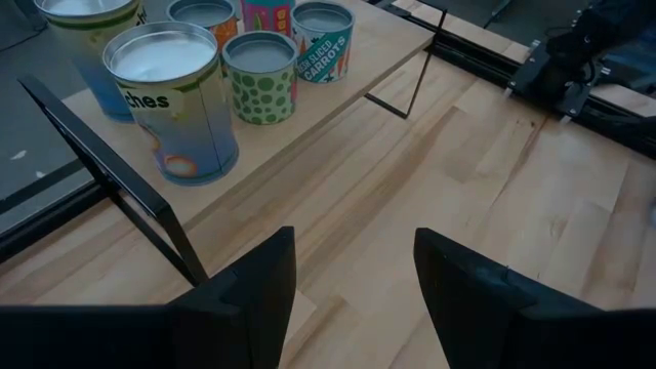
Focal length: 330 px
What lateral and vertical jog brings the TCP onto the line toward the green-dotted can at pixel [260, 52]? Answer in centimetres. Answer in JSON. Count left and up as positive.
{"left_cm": 7.1, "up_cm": 6.8}
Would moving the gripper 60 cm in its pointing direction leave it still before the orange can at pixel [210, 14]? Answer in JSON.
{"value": false}
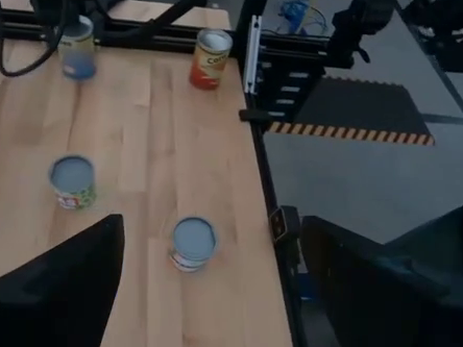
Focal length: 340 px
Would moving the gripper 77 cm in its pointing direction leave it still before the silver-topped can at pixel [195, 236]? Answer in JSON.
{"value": false}
